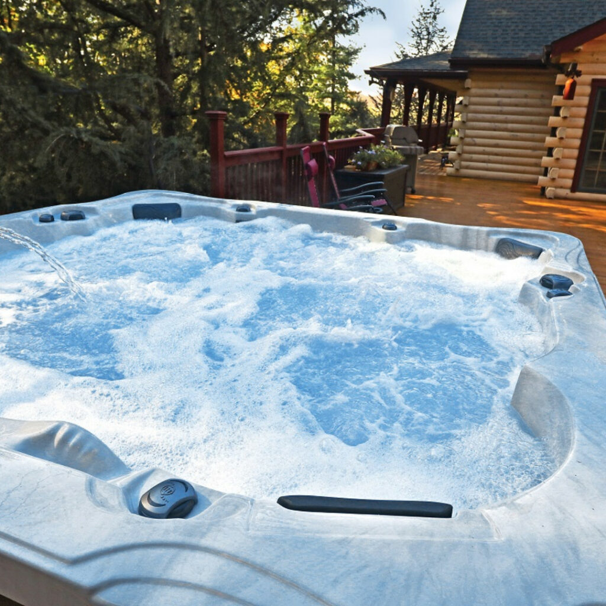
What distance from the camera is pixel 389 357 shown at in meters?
2.36

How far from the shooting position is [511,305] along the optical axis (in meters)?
2.81

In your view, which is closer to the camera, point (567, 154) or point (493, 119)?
point (567, 154)

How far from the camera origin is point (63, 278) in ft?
10.1

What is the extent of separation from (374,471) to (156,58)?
7.07 meters

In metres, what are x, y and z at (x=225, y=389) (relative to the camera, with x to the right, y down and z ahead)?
(-0.30, 0.33, 2.06)

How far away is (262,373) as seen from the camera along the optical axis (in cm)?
218

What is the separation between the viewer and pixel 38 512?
104cm

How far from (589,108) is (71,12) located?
22.2 feet

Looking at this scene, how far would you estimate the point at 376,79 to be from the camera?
35.6ft

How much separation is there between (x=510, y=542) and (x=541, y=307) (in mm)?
1689

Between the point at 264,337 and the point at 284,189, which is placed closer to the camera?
the point at 264,337

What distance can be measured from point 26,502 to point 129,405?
862 mm

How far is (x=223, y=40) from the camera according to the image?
6.79 m

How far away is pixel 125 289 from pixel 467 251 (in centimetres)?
224

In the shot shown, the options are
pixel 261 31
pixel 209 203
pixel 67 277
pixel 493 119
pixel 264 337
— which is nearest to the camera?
pixel 264 337

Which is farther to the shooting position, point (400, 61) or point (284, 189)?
point (400, 61)

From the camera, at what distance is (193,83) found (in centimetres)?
723

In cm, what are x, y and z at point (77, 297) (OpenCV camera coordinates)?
(-122, -3, 288)

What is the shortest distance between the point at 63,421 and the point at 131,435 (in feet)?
1.02

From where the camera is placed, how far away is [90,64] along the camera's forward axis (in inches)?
261

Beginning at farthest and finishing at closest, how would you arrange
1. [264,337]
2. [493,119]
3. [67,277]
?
[493,119]
[67,277]
[264,337]

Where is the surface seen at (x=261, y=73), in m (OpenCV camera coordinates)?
(-0.59, -3.23, 7.52)
